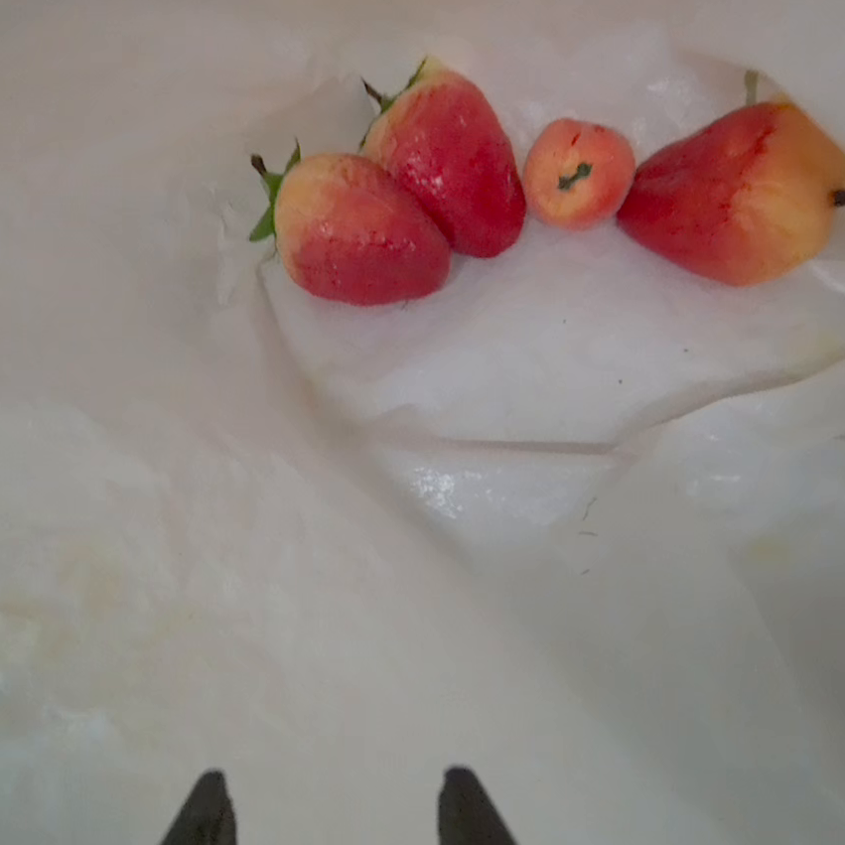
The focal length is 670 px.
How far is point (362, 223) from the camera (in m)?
0.236
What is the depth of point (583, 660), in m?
0.211
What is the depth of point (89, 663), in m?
0.248
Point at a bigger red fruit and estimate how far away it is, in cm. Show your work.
Location: (435, 137)
Edges: (396, 94), (522, 228)
Size in the image = √((522 - 396)² + (228 - 94)²) = 184 px
Actual size ≈ 6.8 cm
Distance = focal length · actual size / size in the image = 670 · 6.8 / 184 = 24.8 cm
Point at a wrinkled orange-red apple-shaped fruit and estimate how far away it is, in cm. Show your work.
Location: (581, 166)
Edges: (525, 162), (630, 188)
Size in the image = √((630 - 525)² + (188 - 162)²) = 108 px
Actual size ≈ 3.9 cm
Distance = focal length · actual size / size in the image = 670 · 3.9 / 108 = 24.2 cm
